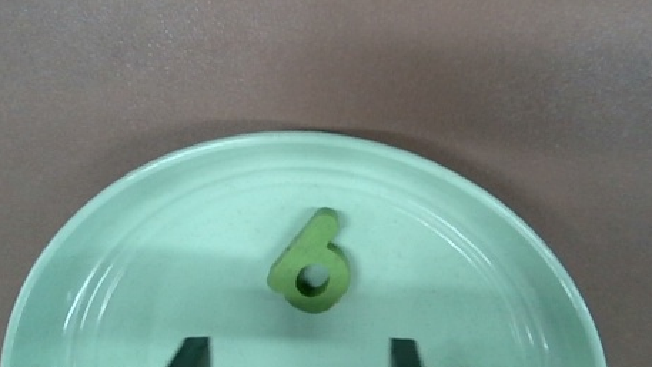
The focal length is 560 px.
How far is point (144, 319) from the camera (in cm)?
19.9
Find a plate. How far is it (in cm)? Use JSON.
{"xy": [164, 260], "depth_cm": 19.3}
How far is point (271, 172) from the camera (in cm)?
18.0
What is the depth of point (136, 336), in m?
0.201
